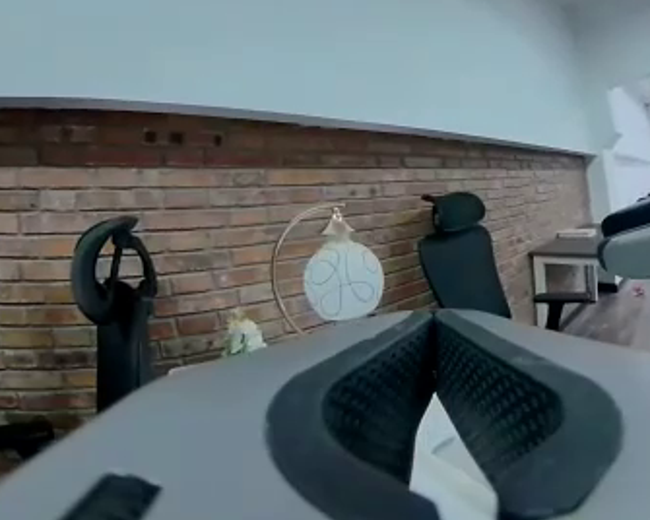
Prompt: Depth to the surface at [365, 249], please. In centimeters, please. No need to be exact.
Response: 49 centimeters

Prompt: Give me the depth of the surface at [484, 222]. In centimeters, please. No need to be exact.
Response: 133 centimeters

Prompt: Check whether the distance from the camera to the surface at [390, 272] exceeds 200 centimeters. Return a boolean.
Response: False

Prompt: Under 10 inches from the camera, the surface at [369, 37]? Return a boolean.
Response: False

